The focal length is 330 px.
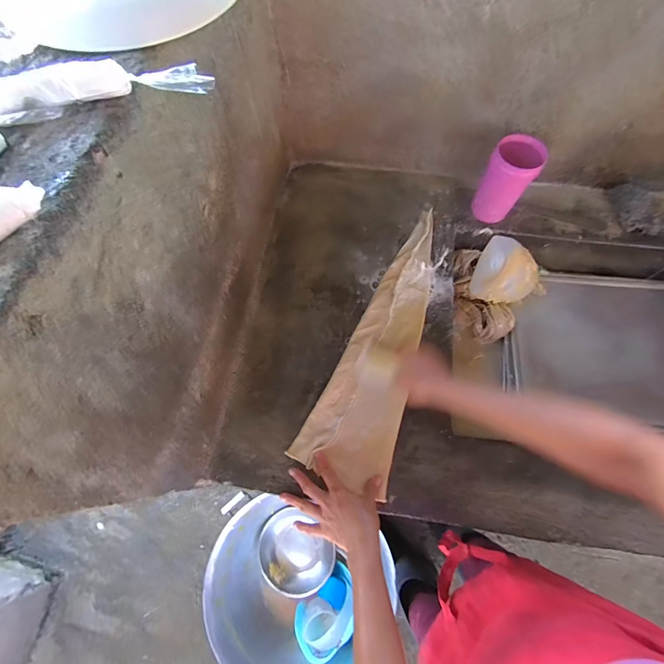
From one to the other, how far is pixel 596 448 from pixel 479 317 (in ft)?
1.36

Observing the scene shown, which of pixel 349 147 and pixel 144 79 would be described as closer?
pixel 144 79

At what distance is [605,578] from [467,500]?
0.96 metres

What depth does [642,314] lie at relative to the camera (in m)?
0.71

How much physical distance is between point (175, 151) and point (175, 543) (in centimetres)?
121.3

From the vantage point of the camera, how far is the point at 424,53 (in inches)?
20.92

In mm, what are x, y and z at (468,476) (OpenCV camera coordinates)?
(216, 228, 523)

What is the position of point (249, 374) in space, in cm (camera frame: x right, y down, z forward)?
(-14.7, 7.5, 58.8)

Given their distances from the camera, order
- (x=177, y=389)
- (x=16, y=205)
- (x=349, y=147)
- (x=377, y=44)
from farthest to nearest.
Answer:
1. (x=349, y=147)
2. (x=377, y=44)
3. (x=177, y=389)
4. (x=16, y=205)

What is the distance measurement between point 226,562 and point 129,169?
1059 mm

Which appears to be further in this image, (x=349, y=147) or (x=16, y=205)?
(x=349, y=147)

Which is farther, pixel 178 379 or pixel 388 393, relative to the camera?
pixel 388 393

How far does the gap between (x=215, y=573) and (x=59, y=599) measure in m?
0.59

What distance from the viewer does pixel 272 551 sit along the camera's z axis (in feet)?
3.44

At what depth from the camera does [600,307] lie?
0.72 metres

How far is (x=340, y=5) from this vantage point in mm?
490

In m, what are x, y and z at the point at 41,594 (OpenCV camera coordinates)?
(-0.887, 0.803, 1.011)

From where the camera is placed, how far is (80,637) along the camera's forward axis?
1.01 meters

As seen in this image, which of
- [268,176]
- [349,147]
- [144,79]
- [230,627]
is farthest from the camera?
[230,627]

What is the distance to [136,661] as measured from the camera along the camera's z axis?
3.245ft

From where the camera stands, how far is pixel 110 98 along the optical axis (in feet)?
0.84

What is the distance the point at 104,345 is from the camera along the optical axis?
274mm

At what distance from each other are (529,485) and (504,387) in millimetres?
211
